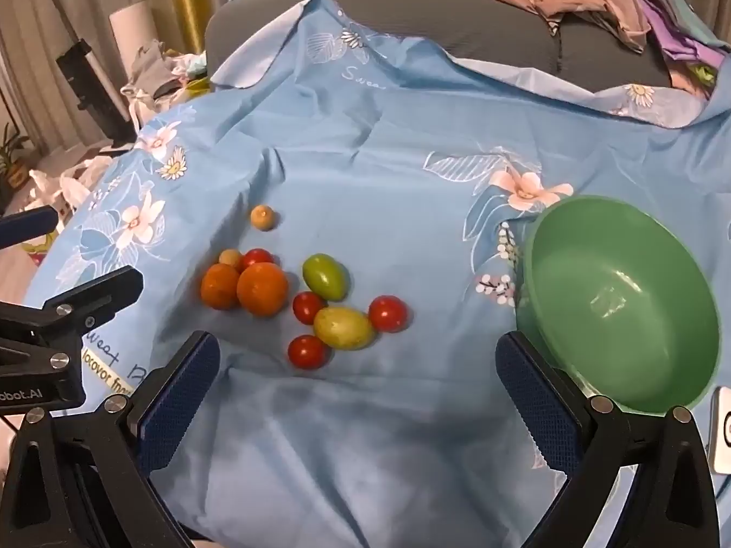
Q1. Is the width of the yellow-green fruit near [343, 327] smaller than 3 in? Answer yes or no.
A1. Yes.

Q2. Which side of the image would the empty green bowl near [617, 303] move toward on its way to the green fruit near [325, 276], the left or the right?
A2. Left.

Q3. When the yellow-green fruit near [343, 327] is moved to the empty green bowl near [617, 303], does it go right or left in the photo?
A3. Right.

